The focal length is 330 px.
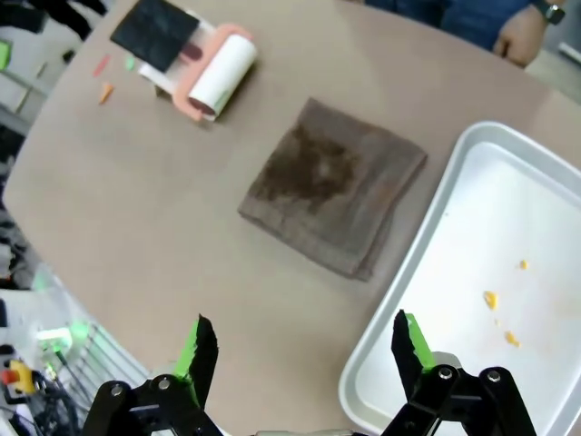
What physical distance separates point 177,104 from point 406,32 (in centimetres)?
31.8

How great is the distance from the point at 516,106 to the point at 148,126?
0.508 m

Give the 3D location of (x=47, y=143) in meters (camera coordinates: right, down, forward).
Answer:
(-0.480, -0.161, 0.514)

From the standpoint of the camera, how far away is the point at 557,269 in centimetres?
28.3

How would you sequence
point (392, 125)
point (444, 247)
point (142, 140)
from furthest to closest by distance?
point (142, 140), point (392, 125), point (444, 247)

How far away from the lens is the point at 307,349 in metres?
0.336

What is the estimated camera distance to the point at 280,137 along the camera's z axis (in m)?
0.391

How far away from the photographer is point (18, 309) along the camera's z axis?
465 millimetres

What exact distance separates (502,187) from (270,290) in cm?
28.4

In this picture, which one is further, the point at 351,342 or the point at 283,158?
the point at 283,158

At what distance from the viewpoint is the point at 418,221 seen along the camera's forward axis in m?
0.335

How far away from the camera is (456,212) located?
1.062 feet

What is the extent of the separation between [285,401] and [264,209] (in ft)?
0.702

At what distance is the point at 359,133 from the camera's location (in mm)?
354

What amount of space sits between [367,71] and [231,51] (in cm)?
17.2

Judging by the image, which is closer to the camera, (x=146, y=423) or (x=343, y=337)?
(x=146, y=423)

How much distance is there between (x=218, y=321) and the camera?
1.197ft

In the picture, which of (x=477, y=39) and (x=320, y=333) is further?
(x=477, y=39)

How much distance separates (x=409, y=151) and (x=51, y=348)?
0.723m

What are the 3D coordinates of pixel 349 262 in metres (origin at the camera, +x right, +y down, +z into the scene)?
(0.058, 0.037, 0.325)

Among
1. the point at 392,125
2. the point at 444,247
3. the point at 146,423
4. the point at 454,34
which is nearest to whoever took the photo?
the point at 146,423

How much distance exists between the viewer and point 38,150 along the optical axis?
519mm

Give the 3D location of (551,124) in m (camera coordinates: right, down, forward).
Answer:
(0.329, -0.126, 0.312)
